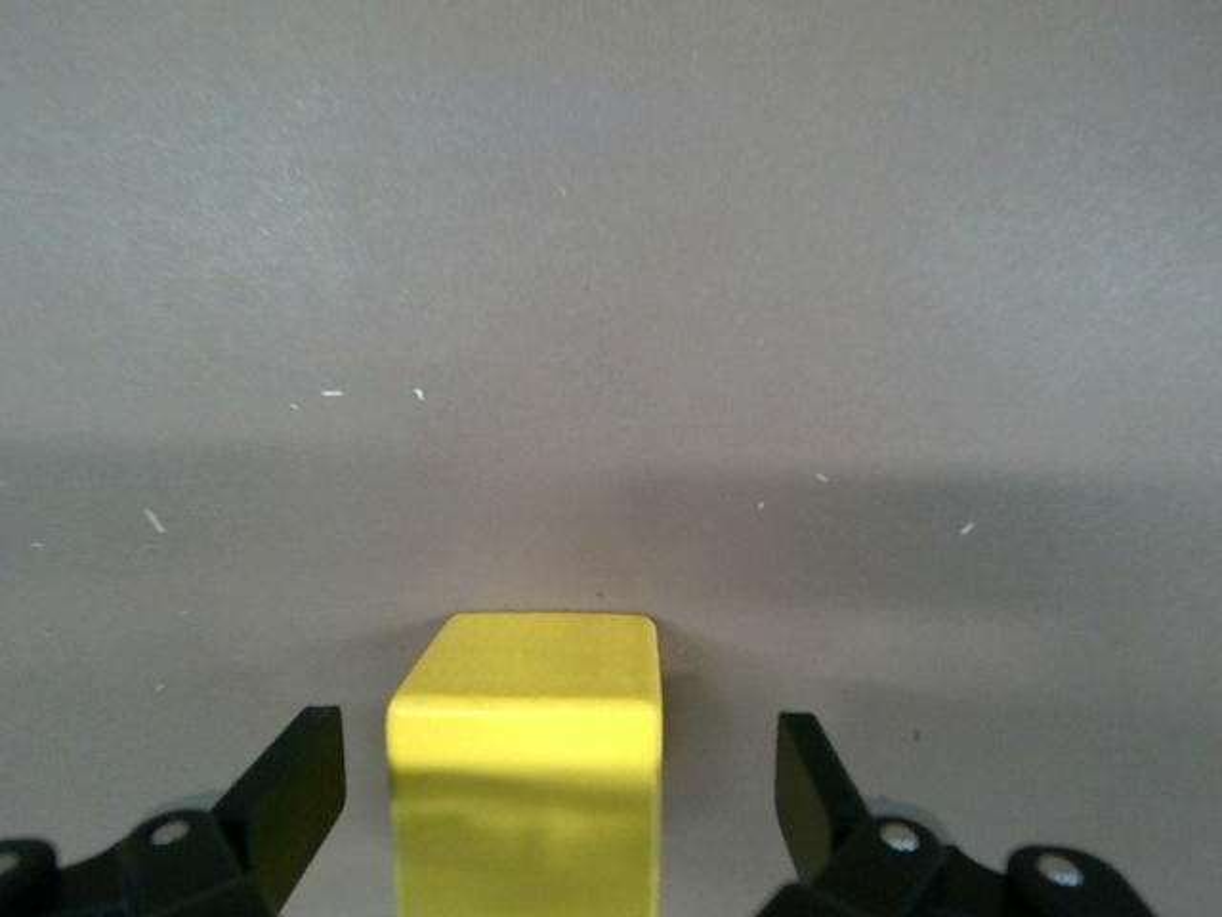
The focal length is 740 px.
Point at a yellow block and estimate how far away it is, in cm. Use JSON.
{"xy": [524, 726], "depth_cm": 13.0}
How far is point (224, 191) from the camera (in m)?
0.164
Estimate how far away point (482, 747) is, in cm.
13.0
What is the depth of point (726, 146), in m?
0.160
